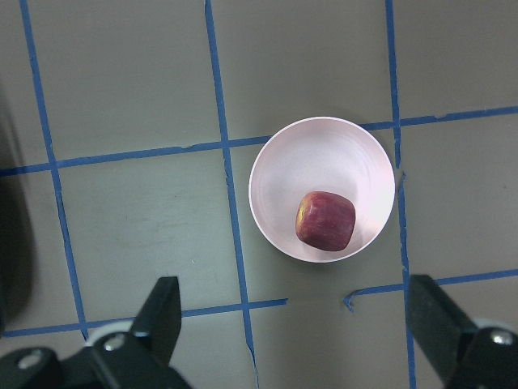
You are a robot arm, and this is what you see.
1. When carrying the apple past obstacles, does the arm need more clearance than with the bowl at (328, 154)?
no
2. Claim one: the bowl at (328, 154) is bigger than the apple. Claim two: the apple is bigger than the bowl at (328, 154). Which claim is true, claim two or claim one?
claim one
